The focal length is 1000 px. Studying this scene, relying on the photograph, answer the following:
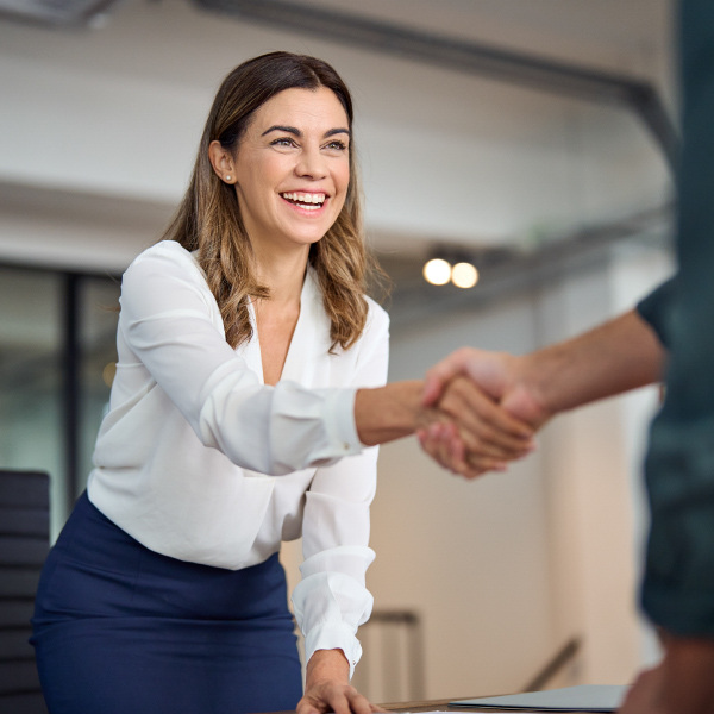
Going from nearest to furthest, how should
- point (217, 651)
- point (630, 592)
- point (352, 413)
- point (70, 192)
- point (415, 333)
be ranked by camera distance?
point (352, 413), point (217, 651), point (70, 192), point (630, 592), point (415, 333)

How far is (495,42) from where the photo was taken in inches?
177

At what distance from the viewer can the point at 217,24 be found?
4.25 metres

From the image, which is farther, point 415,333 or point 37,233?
point 415,333

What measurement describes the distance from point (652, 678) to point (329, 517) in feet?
3.16

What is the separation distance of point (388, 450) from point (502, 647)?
4.77 feet

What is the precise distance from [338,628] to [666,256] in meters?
4.70

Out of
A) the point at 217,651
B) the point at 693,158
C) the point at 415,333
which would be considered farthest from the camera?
the point at 415,333

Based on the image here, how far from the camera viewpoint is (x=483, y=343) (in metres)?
6.45

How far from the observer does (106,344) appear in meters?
5.46

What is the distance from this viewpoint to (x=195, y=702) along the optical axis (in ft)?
4.78

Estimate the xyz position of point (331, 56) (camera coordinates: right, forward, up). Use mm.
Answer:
(-118, 4598, 1388)

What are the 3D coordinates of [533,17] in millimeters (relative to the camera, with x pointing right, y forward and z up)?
(767, 4320, 1474)

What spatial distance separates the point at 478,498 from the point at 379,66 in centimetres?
285

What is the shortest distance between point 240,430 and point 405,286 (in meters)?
5.16

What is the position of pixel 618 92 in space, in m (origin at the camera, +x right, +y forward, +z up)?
(1.24, 4.71, 1.25)

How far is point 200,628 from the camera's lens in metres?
1.52

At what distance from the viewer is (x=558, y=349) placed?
0.96 m

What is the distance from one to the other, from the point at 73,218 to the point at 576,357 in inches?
189

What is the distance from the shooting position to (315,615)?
1.47m

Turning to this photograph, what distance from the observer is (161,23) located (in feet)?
13.8

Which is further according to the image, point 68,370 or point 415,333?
point 415,333

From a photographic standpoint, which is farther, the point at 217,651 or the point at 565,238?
the point at 565,238
